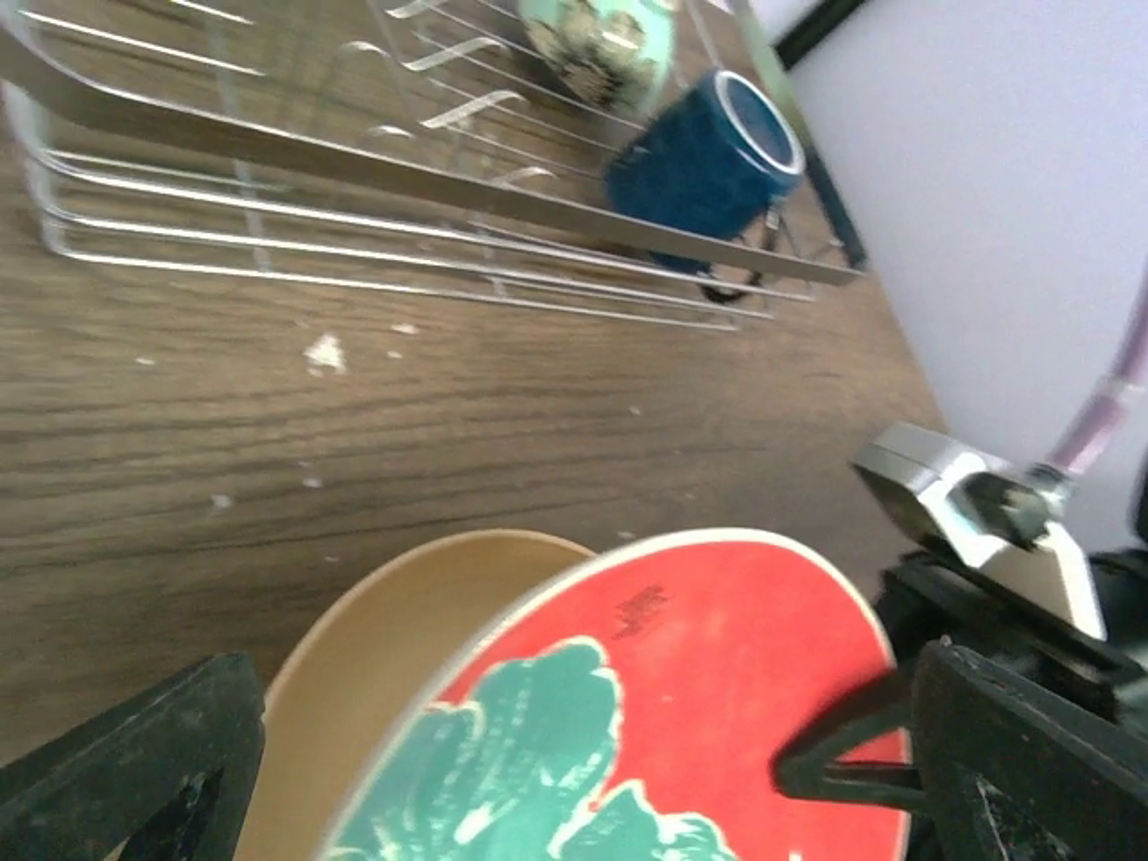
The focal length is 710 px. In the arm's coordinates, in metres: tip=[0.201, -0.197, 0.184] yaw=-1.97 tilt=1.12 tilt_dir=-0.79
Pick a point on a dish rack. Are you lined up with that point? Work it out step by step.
Dish rack: at (212, 124)
Where the gripper would land if lowered vertically: (391, 744)
Error right in the image: about -0.067 m
Error up in the image: about 0.133 m
Image right, in the arm's axes = (cos(yaw), sin(yaw)) = (cos(-1.97), sin(-1.97)) = (-0.389, -0.921)
Image up, in the arm's axes = (-sin(yaw), cos(yaw)) = (0.921, -0.389)
Move = error right * image right + error up * image up = -0.067 * (-0.389, -0.921) + 0.133 * (0.921, -0.389) = (0.149, 0.010) m
Goal = tip + move = (0.201, -0.197) + (0.149, 0.010) = (0.350, -0.187) m
Length of the move = sqrt(0.149^2 + 0.010^2) = 0.149 m
Lined up (within 0.02 m)? 0.149 >= 0.02, so no
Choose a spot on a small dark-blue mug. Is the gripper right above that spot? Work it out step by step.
Small dark-blue mug: at (720, 156)
Where the gripper would land if lowered vertically: (391, 744)
Error right in the image: about 0.148 m
Error up in the image: about 0.305 m
Image right, in the arm's axes = (cos(yaw), sin(yaw)) = (cos(-1.97), sin(-1.97)) = (-0.389, -0.921)
Image up, in the arm's axes = (-sin(yaw), cos(yaw)) = (0.921, -0.389)
Move = error right * image right + error up * image up = 0.148 * (-0.389, -0.921) + 0.305 * (0.921, -0.389) = (0.223, -0.255) m
Goal = tip + move = (0.201, -0.197) + (0.223, -0.255) = (0.424, -0.452) m
Length of the move = sqrt(0.223^2 + (-0.255)^2) = 0.339 m
Lined up (within 0.02 m)? 0.339 >= 0.02, so no
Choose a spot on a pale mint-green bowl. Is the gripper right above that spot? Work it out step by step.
Pale mint-green bowl: at (607, 49)
Where the gripper would land if lowered vertically: (391, 744)
Error right in the image: about 0.103 m
Error up in the image: about 0.411 m
Image right, in the arm's axes = (cos(yaw), sin(yaw)) = (cos(-1.97), sin(-1.97)) = (-0.389, -0.921)
Image up, in the arm's axes = (-sin(yaw), cos(yaw)) = (0.921, -0.389)
Move = error right * image right + error up * image up = 0.103 * (-0.389, -0.921) + 0.411 * (0.921, -0.389) = (0.338, -0.255) m
Goal = tip + move = (0.201, -0.197) + (0.338, -0.255) = (0.539, -0.452) m
Length of the move = sqrt(0.338^2 + (-0.255)^2) = 0.423 m
Lined up (within 0.02 m)? 0.423 >= 0.02, so no
